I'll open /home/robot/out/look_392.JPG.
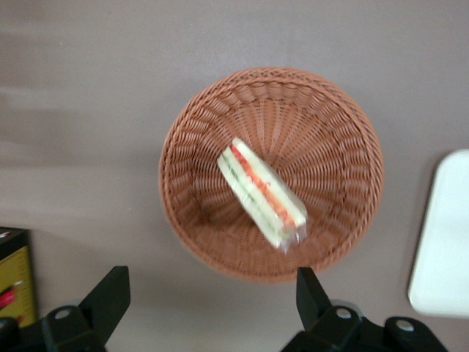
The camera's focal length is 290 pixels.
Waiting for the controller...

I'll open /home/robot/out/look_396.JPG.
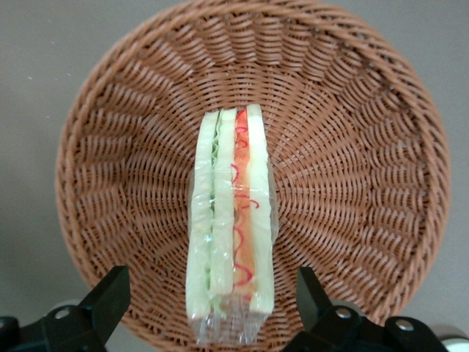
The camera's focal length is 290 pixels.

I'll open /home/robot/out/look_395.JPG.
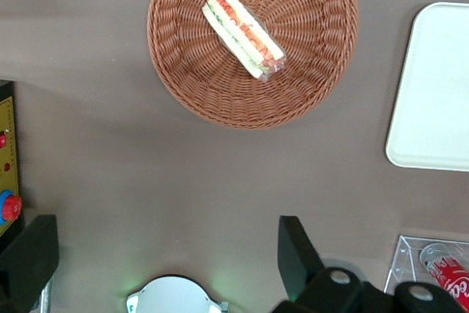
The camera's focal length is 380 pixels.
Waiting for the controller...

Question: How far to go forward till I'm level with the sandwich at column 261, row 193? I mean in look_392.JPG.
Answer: 176 mm.

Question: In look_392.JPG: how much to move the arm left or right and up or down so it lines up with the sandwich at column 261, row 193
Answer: Shift it 43 mm to the right and 8 mm up.

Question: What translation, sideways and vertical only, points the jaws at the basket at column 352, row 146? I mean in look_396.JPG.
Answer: Shift it 112 mm to the right and 67 mm up.

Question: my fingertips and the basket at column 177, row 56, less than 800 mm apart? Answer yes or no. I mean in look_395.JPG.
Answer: Yes

